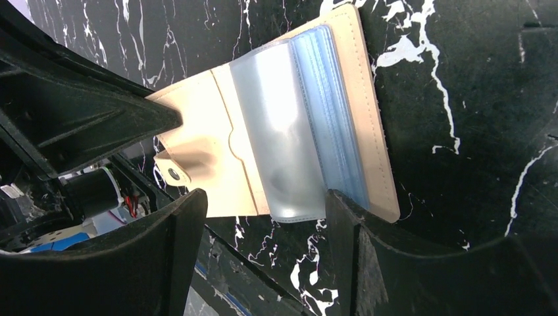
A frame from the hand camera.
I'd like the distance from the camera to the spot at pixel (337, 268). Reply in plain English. The camera sees the spot at pixel (337, 268) at a depth of 0.123 m.
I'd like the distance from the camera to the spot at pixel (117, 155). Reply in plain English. The camera sees the spot at pixel (117, 155) at a depth of 0.400 m.
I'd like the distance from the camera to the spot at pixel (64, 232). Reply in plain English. The camera sees the spot at pixel (64, 232) at a depth of 0.344 m.
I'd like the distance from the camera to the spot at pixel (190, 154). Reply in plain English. The camera sees the spot at pixel (190, 154) at a depth of 0.206 m.
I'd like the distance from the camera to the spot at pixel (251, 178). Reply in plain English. The camera sees the spot at pixel (251, 178) at a depth of 0.194 m.
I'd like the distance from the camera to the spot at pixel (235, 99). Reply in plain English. The camera sees the spot at pixel (235, 99) at a depth of 0.174 m.
